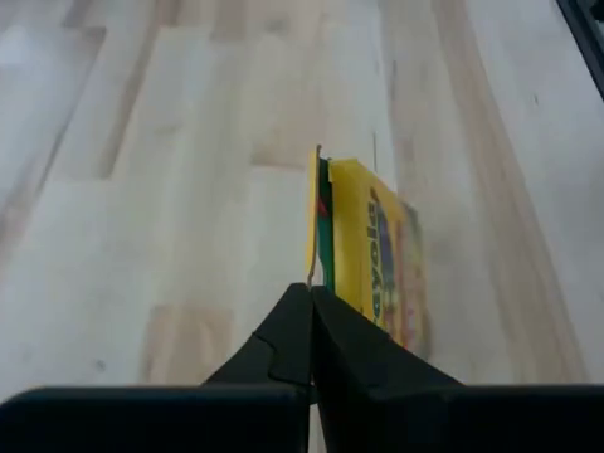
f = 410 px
Query: Looking at this photo, would you say the spot at x=156, y=39 is nearer to the camera than the spot at x=433, y=161? Write 1 for yes and 0 for no.
Result: 0
Query: Say whether the spot at x=602, y=329 is located less than 90 millimeters from the camera that shot this. Write 1 for yes and 0 for no.
Result: 0
Query: From where this photo was taken, how far away is the spot at x=472, y=126 in millimeters? No need to be exact.
Result: 276
Query: depth from camera for the spot at x=496, y=290
Report lengths in millimeters. No need to be exact.
Result: 218
